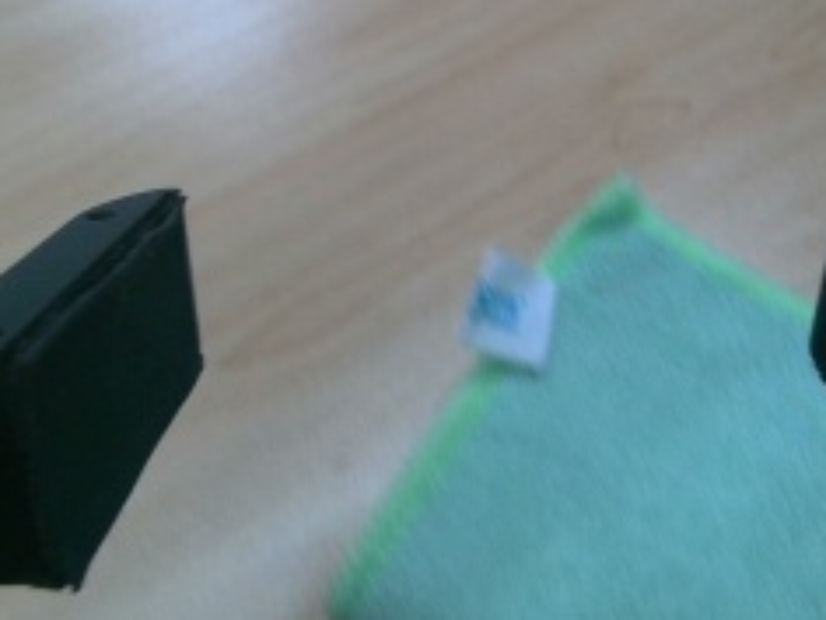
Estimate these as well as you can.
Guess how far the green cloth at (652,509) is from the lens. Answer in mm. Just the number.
167

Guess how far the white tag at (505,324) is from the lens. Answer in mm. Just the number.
191

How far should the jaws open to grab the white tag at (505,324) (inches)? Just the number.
0.8

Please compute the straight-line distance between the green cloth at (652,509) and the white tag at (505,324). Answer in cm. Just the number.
5.5

